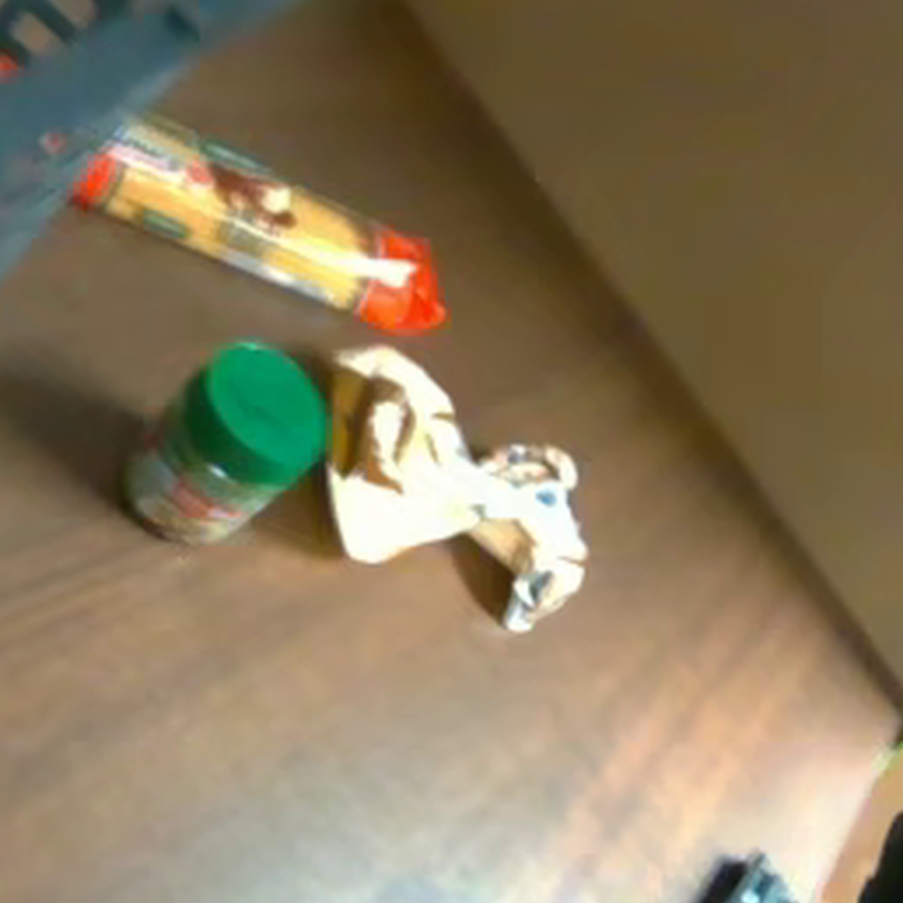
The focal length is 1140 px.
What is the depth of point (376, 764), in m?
0.561
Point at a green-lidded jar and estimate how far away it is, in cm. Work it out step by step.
Pixel: (236, 439)
Edge pixels: (151, 524), (302, 373)
Apparent span = √((302 - 151)² + (524 - 373)²) = 214 px
True span ≈ 10.1 cm
Distance from the camera = focal length · true span / apparent span = 1140 · 10.1 / 214 = 53.8 cm
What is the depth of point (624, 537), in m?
0.805
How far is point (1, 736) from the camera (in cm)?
45.3
